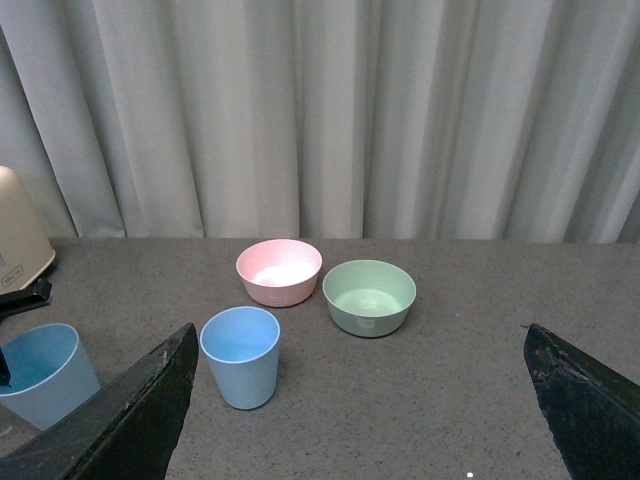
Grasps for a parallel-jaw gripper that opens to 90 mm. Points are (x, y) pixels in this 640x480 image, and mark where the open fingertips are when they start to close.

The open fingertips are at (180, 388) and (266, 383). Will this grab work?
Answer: No

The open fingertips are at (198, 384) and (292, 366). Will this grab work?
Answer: Yes

